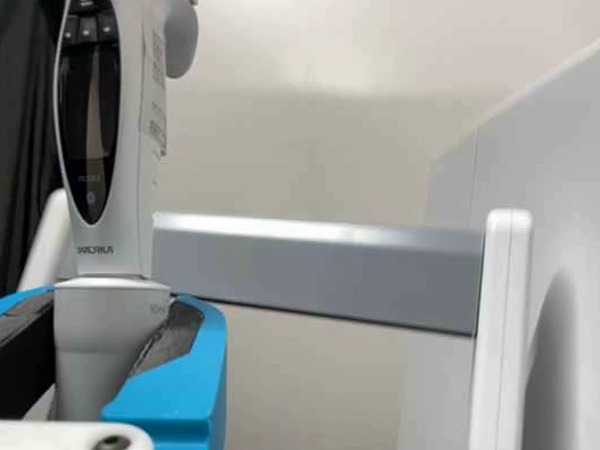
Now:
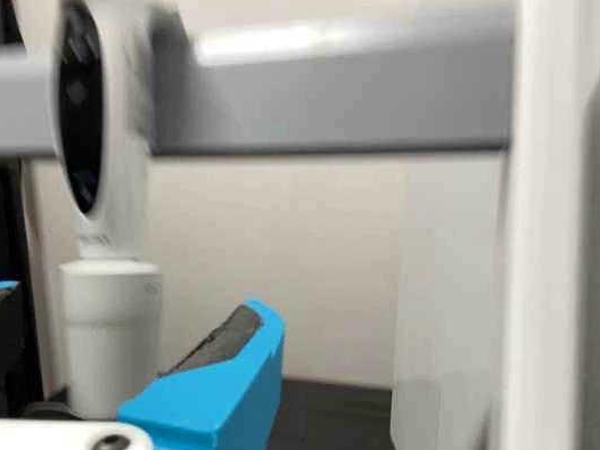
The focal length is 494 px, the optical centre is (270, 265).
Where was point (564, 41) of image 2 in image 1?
[516, 267]
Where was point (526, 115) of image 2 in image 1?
[487, 316]
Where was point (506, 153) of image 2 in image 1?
[474, 339]
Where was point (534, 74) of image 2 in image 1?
[494, 287]
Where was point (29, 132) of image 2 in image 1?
hidden
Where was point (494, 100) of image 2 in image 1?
[466, 300]
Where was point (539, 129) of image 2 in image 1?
[496, 328]
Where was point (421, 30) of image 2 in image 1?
[416, 241]
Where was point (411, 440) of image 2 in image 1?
out of view
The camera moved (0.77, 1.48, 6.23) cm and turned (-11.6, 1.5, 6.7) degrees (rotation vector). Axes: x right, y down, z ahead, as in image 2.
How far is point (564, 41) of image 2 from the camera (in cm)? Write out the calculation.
In image 1: (516, 267)
Lens distortion: too large to triangulate
Depth by eye ≈ 16.2 cm
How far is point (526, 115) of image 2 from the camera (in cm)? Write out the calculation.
In image 1: (487, 316)
Lens distortion: small
Corrected for the turn = (487, 316) rotated by (11.6, -1.5, -6.7) degrees = (471, 191)
Shift in y = 191 - 115 = 76 px
Pixels from centre = 191 - 265 = -74 px
Depth = (focal length × move down - pixels from centre × move ahead) / shift = (494 × 1.48 - (-74) × 6.23) / 76 = (731.12 - (-461.02)) / 76 = 1192.14 / 76 = 15.7 cm
